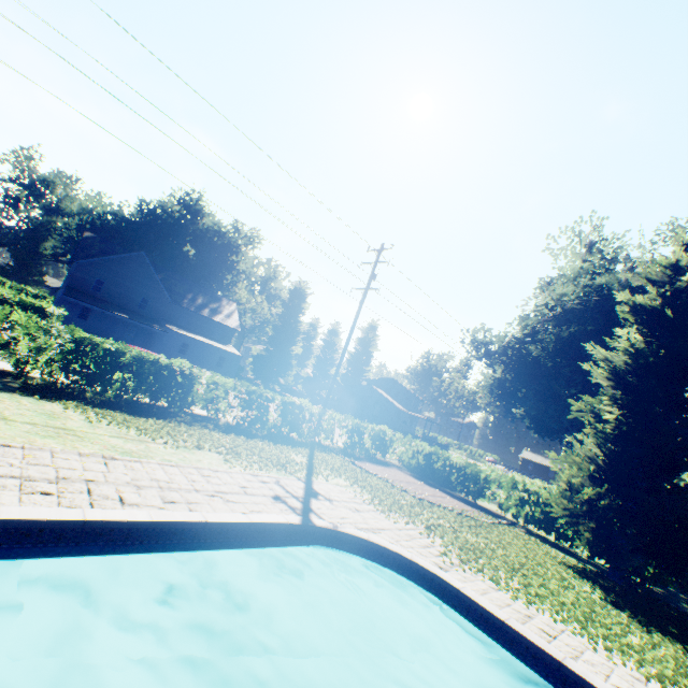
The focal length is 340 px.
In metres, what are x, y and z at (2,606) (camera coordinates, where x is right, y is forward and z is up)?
(-3.93, 3.96, -3.03)

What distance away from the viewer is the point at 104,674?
4766mm

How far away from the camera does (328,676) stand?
6773 mm

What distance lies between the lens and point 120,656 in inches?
192

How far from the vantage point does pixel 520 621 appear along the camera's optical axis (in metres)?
5.97

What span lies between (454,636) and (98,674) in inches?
220

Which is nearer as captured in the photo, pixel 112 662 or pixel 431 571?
pixel 112 662

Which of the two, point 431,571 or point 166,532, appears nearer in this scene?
point 166,532

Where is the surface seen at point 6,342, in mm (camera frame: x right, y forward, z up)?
(-9085, 9273, 43)

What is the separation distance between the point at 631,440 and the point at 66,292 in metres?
45.0

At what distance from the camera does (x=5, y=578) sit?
3.95 metres

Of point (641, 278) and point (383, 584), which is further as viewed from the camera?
point (641, 278)

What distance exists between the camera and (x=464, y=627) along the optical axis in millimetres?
6102

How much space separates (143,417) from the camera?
1027 cm

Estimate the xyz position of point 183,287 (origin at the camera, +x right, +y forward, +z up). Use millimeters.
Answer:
(-22834, 48875, 8019)

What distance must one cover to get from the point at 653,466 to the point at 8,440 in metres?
16.4

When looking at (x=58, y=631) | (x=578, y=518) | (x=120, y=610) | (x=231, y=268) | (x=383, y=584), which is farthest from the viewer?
(x=231, y=268)

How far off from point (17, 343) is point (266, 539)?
8829 mm

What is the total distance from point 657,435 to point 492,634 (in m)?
8.32

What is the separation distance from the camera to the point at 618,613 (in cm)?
810

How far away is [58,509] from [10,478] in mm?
1047

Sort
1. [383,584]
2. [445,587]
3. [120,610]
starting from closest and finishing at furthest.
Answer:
[120,610] < [445,587] < [383,584]

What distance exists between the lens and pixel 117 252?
144 feet
